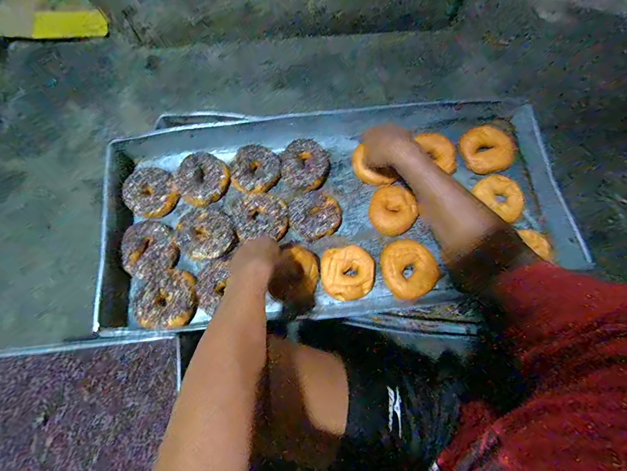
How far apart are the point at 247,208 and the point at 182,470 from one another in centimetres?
45.7

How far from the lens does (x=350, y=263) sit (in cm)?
58.1

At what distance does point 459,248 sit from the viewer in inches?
20.05

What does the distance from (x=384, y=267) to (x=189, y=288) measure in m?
0.344

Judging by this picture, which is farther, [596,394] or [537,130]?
[537,130]

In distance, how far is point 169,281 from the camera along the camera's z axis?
0.559m

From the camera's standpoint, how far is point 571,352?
0.417 meters

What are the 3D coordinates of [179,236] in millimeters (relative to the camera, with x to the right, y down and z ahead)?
(-246, 1, 596)

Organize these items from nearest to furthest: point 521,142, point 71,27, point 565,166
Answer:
1. point 565,166
2. point 521,142
3. point 71,27

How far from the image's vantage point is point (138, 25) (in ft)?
3.447

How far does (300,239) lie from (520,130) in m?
0.481

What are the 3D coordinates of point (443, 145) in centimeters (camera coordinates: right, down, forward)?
(25.8, -17.8, 64.5)

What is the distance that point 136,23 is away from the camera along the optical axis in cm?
105.3

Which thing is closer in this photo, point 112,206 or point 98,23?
point 112,206

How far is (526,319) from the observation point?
0.454m

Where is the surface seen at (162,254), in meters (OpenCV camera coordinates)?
(-0.273, 0.034, 0.588)

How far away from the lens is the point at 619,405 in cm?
37.7

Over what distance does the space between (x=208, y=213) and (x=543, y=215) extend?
642 mm

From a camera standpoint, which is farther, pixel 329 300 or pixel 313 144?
pixel 313 144

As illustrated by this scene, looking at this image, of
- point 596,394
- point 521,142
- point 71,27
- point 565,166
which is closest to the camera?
point 596,394

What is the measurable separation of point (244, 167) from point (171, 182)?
151 mm

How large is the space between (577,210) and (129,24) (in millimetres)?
1332

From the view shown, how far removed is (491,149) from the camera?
66.9cm
